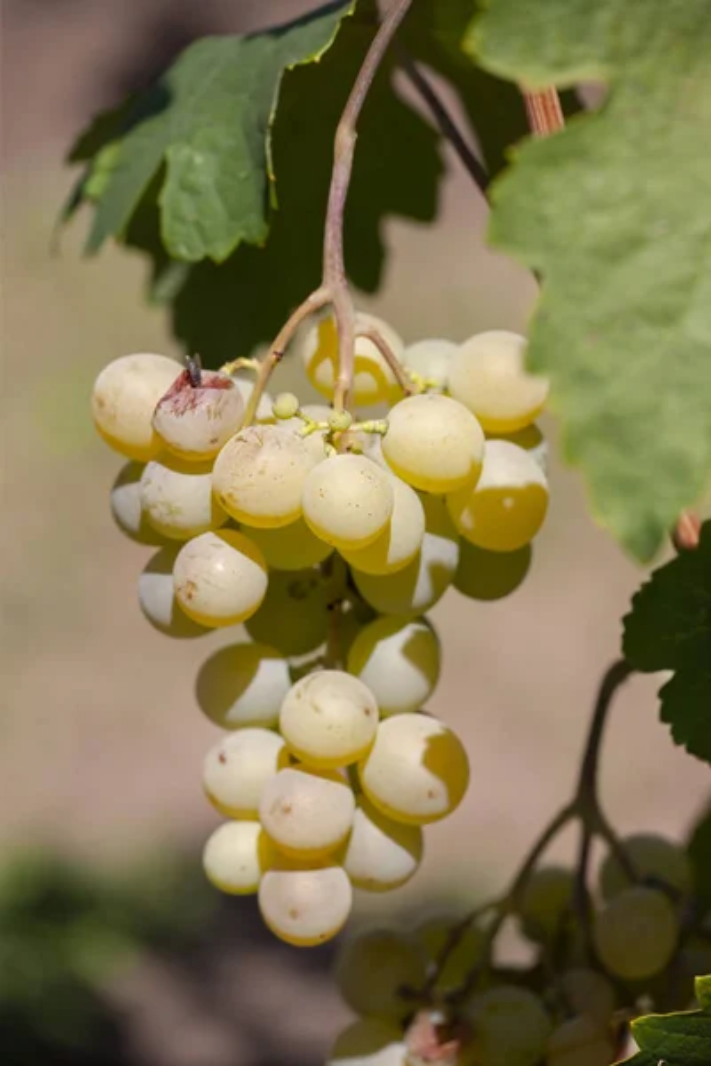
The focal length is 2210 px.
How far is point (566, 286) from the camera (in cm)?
25.2
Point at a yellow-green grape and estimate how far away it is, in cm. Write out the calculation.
Pixel: (415, 770)
Edge pixels: (399, 715), (431, 821)
Span in the image = √((431 − 399)² + (821 − 715)²) = 111 px
Real span ≈ 1.6 cm
Depth = focal length × real span ÷ span in the image = 2210 × 1.6 ÷ 111 = 31.9 cm
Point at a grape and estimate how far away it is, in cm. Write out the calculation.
Pixel: (418, 571)
Edge pixels: (383, 613), (452, 525)
Span in the image = √((452 − 383)² + (613 − 525)²) = 112 px
Real span ≈ 1.6 cm
Depth = focal length × real span ÷ span in the image = 2210 × 1.6 ÷ 112 = 31.6 cm
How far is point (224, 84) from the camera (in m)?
0.36
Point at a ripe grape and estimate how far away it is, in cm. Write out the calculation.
Pixel: (502, 500)
Edge pixels: (480, 546), (523, 450)
Span in the image = √((523 − 480)² + (546 − 450)²) = 105 px
Real span ≈ 1.5 cm
Depth = focal length × real span ÷ span in the image = 2210 × 1.5 ÷ 105 = 31.6 cm
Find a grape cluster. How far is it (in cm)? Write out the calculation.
Pixel: (327, 592)
Edge pixels: (306, 944), (359, 315)
Span in the image = √((359 − 306)² + (944 − 315)²) = 631 px
Real span ≈ 9.1 cm
Depth = focal length × real span ÷ span in the image = 2210 × 9.1 ÷ 631 = 31.9 cm
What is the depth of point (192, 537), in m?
0.32
